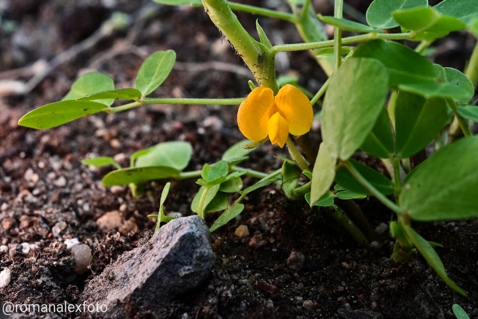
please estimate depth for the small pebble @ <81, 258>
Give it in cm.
The small pebble @ <81, 258> has a depth from the camera of 14.0 cm.
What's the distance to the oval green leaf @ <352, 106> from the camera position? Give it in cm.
Looking through the camera, the oval green leaf @ <352, 106> is about 9.7 cm away.
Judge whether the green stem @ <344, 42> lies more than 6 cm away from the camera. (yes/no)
yes
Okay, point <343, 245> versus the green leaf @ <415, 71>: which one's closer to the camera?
From the camera's viewpoint, the closer of point <343, 245> and the green leaf @ <415, 71> is the green leaf @ <415, 71>.
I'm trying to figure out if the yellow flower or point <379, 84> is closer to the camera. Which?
Of the yellow flower and point <379, 84>, nearest the camera position is point <379, 84>.
